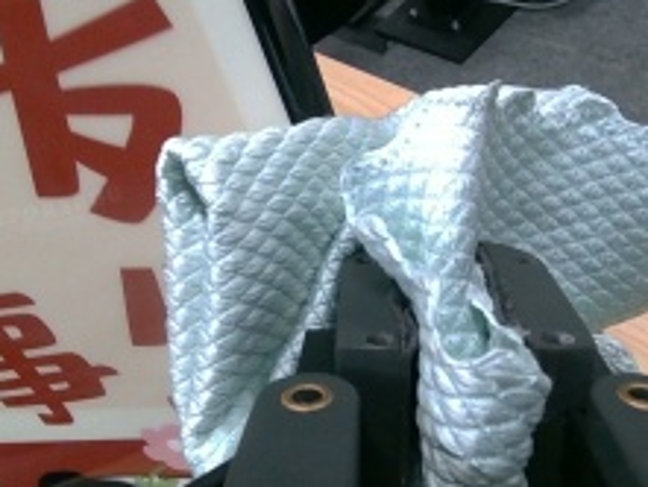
Is the gap between the camera and pixel x=291, y=142 smaller than 7 centimetres? True or false?
false
Camera distance of pixel x=467, y=344? In cm, please.
Estimated at 8 centimetres.
distance from camera to pixel x=165, y=36? In cm, please.
12 centimetres, roughly.
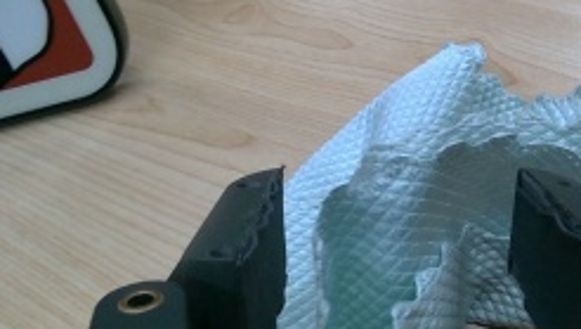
Is the gap between the camera and the wipe at pixel x=414, y=289 smaller than 6 centimetres? True or false?
false
Camera distance of pixel x=482, y=282? In cm, please.
Estimated at 12 centimetres.
distance from camera to pixel x=279, y=275? In cm, please.
9 centimetres, roughly.
